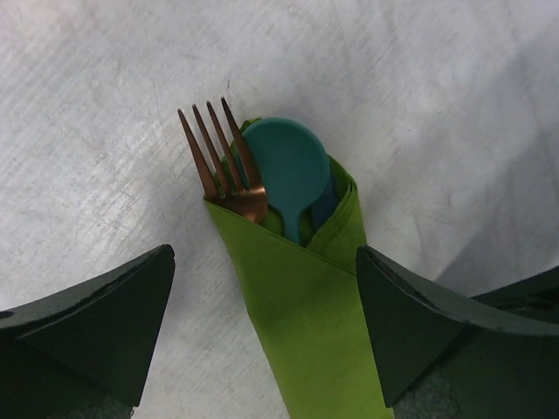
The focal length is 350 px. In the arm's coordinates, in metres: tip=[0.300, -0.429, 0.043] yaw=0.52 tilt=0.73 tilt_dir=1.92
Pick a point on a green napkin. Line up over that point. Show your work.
Green napkin: at (300, 290)
Spot straight below the gripper: (264, 249)
Offset right in the image: about 0.016 m
Offset up in the image: about -0.020 m
Image right, in the arm's axes = (cos(yaw), sin(yaw)) = (cos(0.52), sin(0.52)) = (0.868, 0.497)
Image up, in the arm's axes = (-sin(yaw), cos(yaw)) = (-0.497, 0.868)
Move = offset right * image right + offset up * image up = 0.016 * (0.868, 0.497) + (-0.020) * (-0.497, 0.868) = (0.024, -0.009) m
Target = tip + move = (0.300, -0.429) + (0.024, -0.009) = (0.324, -0.438) m
Length of the move = sqrt(0.024^2 + (-0.009)^2) = 0.026 m
Lined up before the move (within 0.02 m)? 0.026 >= 0.02, so no
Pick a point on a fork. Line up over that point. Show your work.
Fork: at (247, 202)
Spot straight below the gripper: (264, 249)
Offset right in the image: about -0.007 m
Offset up in the image: about 0.021 m
Image right, in the arm's axes = (cos(yaw), sin(yaw)) = (cos(0.52), sin(0.52)) = (0.868, 0.497)
Image up, in the arm's axes = (-sin(yaw), cos(yaw)) = (-0.497, 0.868)
Move = offset right * image right + offset up * image up = -0.007 * (0.868, 0.497) + 0.021 * (-0.497, 0.868) = (-0.017, 0.015) m
Target = tip + move = (0.300, -0.429) + (-0.017, 0.015) = (0.283, -0.414) m
Length of the move = sqrt((-0.017)^2 + 0.015^2) = 0.023 m
Lined up before the move (within 0.02 m)? 0.023 >= 0.02, so no
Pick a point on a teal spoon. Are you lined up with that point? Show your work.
Teal spoon: at (290, 156)
Spot straight below the gripper: (264, 249)
Offset right in the image: about 0.011 m
Offset up in the image: about 0.042 m
Image right, in the arm's axes = (cos(yaw), sin(yaw)) = (cos(0.52), sin(0.52)) = (0.868, 0.497)
Image up, in the arm's axes = (-sin(yaw), cos(yaw)) = (-0.497, 0.868)
Move = offset right * image right + offset up * image up = 0.011 * (0.868, 0.497) + 0.042 * (-0.497, 0.868) = (-0.011, 0.042) m
Target = tip + move = (0.300, -0.429) + (-0.011, 0.042) = (0.289, -0.387) m
Length of the move = sqrt((-0.011)^2 + 0.042^2) = 0.043 m
Lined up (within 0.02 m)? 0.043 >= 0.02, so no
